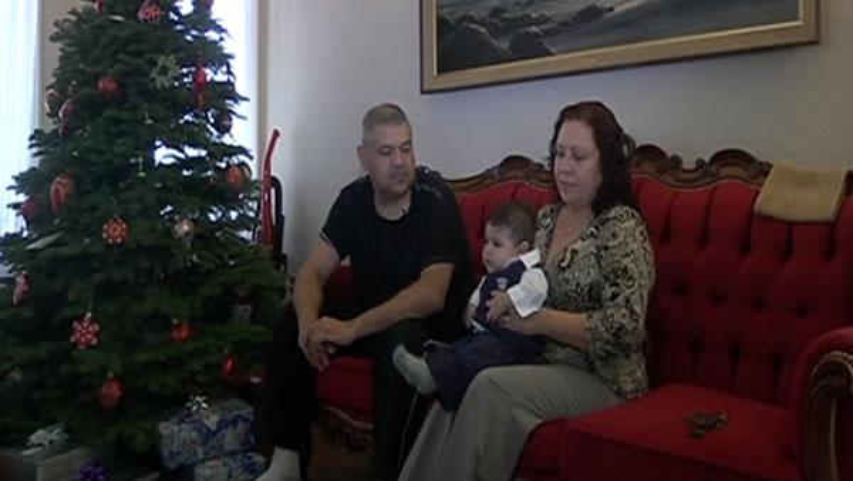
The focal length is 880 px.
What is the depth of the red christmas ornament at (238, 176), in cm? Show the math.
Edge pixels: (224, 176), (252, 176)
Real size ≈ 10.3 cm
Apparent size = 252 - 224 = 28 px
Distance from the camera = focal length × real size / apparent size = 880 × 10.3 / 28 = 323.7 cm
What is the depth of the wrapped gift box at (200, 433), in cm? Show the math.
Edge pixels: (159, 441), (254, 423)
Real size ≈ 34.1 cm
Apparent size = √((254 - 159)² + (441 - 423)²) = 97 px
Distance from the camera = focal length × real size / apparent size = 880 × 34.1 / 97 = 309.4 cm
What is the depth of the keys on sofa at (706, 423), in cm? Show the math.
Edge pixels: (688, 430), (728, 415)
Real size ≈ 9.7 cm
Apparent size = √((728 - 688)² + (430 - 415)²) = 43 px
Distance from the camera = focal length × real size / apparent size = 880 × 9.7 / 43 = 198.5 cm
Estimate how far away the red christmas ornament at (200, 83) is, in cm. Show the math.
Edge pixels: (201, 57), (198, 108)
Real size ≈ 19.2 cm
Apparent size = √((201 - 198)² + (108 - 57)²) = 51 px
Distance from the camera = focal length × real size / apparent size = 880 × 19.2 / 51 = 331.3 cm
